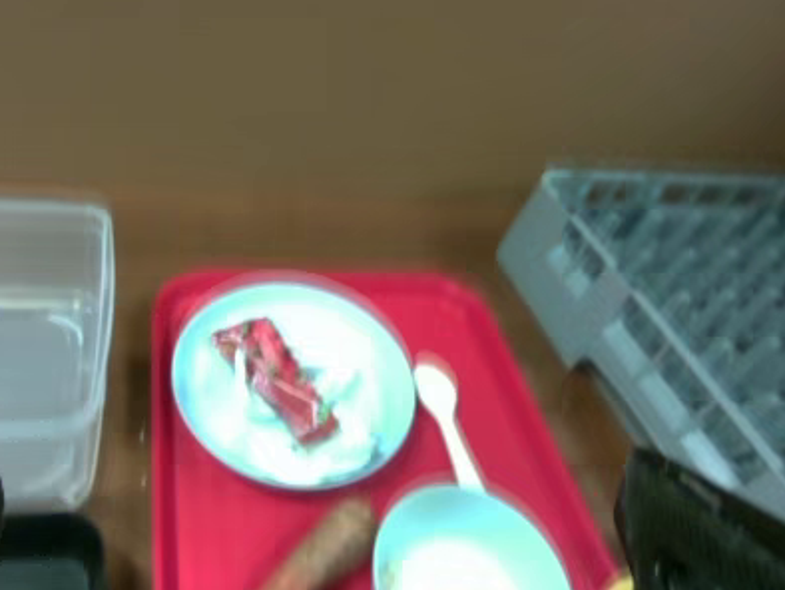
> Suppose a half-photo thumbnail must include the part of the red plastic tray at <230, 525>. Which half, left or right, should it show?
left
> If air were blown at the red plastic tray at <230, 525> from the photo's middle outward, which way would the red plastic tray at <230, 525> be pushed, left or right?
left
